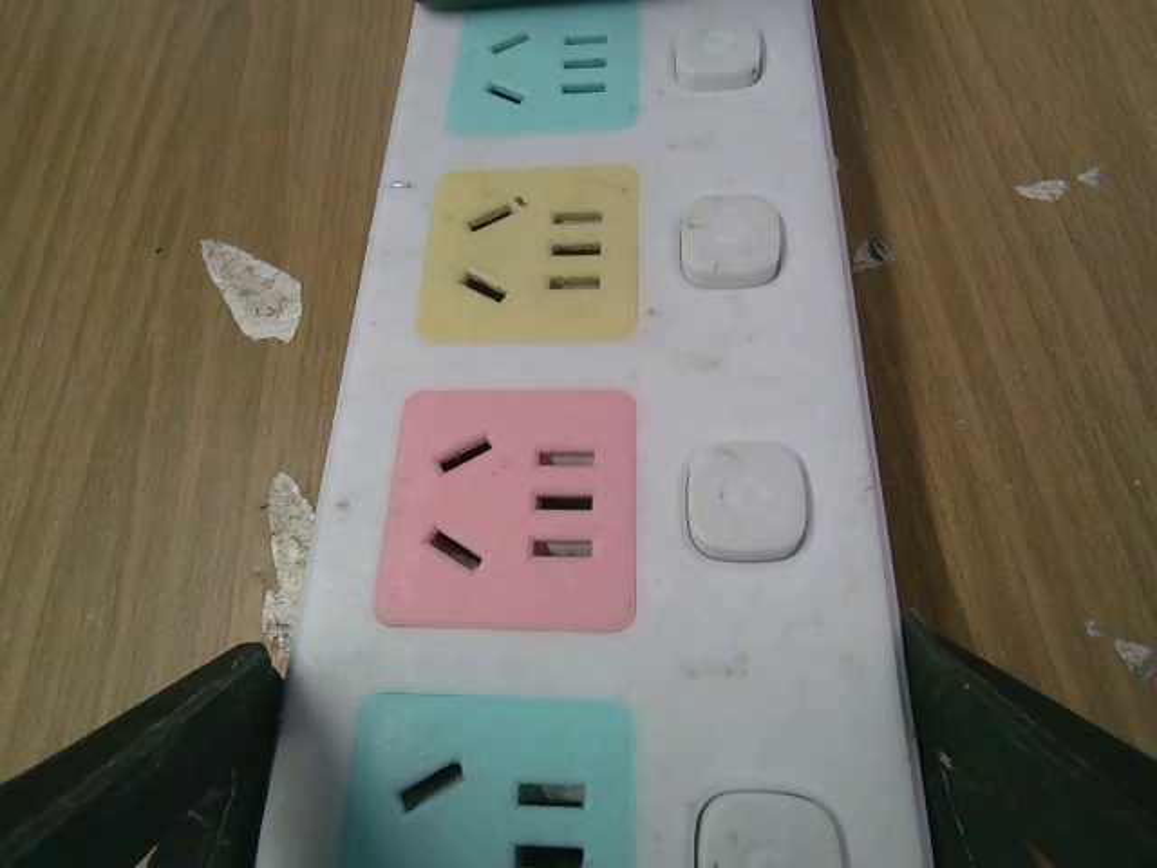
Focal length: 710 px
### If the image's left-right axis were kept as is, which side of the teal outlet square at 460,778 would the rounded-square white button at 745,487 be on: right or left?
Right

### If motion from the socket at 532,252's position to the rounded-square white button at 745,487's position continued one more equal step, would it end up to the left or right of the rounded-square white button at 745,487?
Right

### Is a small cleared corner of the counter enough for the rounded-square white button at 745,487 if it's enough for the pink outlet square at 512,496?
Yes

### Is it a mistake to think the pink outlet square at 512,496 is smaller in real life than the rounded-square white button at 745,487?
Yes

